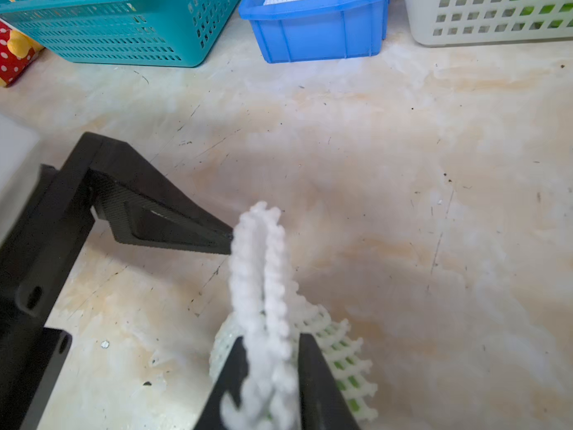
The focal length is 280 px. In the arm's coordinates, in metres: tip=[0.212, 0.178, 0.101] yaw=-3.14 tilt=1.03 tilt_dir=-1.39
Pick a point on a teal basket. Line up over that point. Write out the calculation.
Teal basket: pixel (156, 23)
Spot straight below the gripper: (312, 367)
Error right in the image ≈ -0.125 m
Error up in the image ≈ 0.277 m
Image right, in the arm's axes = (cos(yaw), sin(yaw)) = (cos(-3.14), sin(-3.14)) = (-1.000, -0.002)
Image up, in the arm's axes = (-sin(yaw), cos(yaw)) = (0.002, -1.000)
Move = error right × image right + error up × image up = -0.125 × (-1.000, -0.002) + 0.277 × (0.002, -1.000) = (0.126, -0.277) m
Target = tip + move = (0.212, 0.178) + (0.126, -0.277) = (0.338, -0.099) m
Distance to move = √(0.126² + (-0.277)²) = 0.304 m
Already lined up (within 0.02 m)? 0.304 ≥ 0.02, so no
